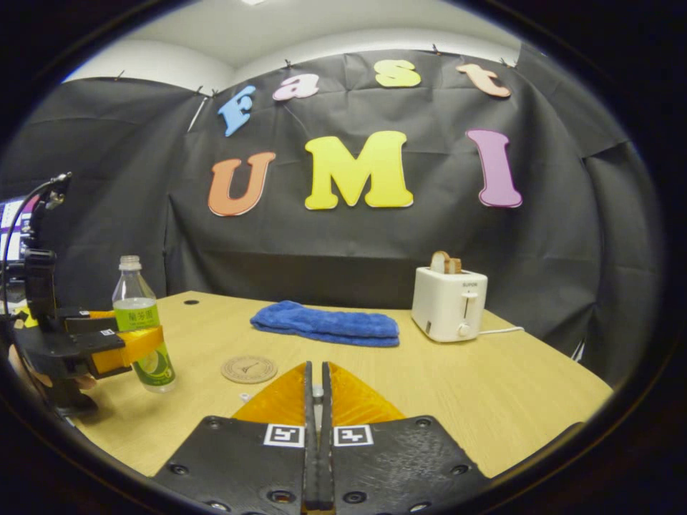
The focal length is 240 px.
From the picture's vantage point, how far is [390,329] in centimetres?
45.8

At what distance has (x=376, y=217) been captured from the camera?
2.386ft

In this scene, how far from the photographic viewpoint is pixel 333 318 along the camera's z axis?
53.2 cm

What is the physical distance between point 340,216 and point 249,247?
0.372 metres

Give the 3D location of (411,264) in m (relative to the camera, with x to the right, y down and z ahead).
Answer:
(0.210, 0.023, 0.692)

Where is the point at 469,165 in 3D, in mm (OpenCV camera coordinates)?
(421, -342, 621)

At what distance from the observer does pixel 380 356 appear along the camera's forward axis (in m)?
0.394

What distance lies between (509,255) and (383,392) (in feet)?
2.009

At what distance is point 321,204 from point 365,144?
1.012 feet

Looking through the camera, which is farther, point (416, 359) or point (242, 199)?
point (242, 199)

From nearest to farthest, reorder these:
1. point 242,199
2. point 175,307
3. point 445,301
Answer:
point 445,301 → point 175,307 → point 242,199

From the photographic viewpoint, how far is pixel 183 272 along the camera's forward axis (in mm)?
913

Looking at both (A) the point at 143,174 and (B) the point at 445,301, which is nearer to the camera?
(B) the point at 445,301

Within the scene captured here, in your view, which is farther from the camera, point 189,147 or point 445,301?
point 189,147

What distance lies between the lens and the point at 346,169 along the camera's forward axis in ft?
2.511

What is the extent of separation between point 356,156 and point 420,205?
0.307m

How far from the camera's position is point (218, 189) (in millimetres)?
894

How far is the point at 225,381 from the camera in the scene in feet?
0.860

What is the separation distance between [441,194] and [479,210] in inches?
5.25

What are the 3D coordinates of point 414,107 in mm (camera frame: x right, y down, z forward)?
(305, -680, 705)

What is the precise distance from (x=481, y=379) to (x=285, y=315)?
0.458 metres

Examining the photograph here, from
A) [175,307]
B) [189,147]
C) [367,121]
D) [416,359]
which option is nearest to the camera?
[416,359]

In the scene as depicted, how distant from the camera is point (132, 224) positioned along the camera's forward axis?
752 mm
